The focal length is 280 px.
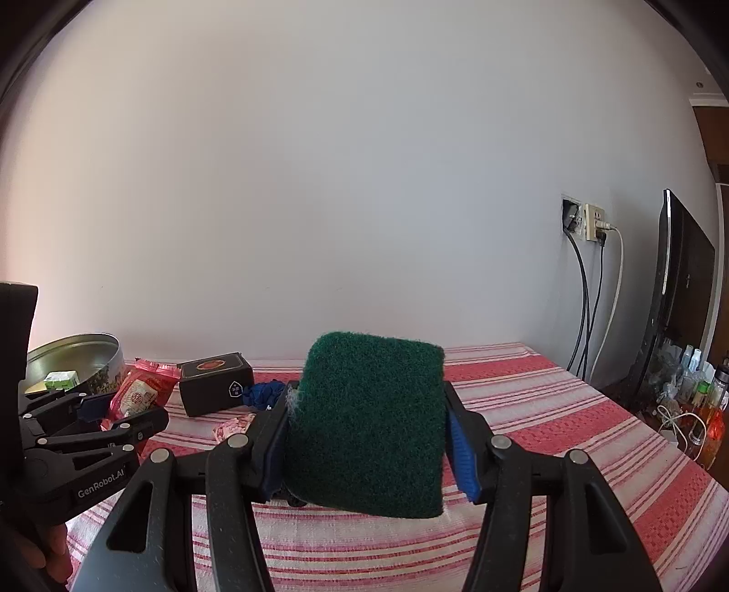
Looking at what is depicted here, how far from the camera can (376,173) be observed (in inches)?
15.91

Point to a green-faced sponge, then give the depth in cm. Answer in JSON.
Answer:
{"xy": [369, 419], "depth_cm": 9.6}

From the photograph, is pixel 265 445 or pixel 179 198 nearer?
pixel 265 445

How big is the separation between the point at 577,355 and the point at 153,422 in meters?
0.81

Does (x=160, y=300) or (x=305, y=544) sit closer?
(x=305, y=544)

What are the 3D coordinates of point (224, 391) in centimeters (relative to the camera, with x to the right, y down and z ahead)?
(-17.0, 10.0, 29.6)

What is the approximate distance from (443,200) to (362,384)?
0.41 meters

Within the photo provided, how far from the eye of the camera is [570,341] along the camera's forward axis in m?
0.58

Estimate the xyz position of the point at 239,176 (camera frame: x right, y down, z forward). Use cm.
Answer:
(-19.7, -20.2, 37.1)

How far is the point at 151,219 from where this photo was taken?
362mm

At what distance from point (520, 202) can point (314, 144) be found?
15.19 inches

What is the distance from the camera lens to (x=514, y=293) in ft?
1.66

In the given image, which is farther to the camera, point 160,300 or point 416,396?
point 160,300

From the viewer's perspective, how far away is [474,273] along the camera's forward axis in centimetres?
47.9

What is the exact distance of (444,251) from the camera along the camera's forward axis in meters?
0.46

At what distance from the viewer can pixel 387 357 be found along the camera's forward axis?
0.11 meters

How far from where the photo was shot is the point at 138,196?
0.34m

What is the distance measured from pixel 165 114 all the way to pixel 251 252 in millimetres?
322
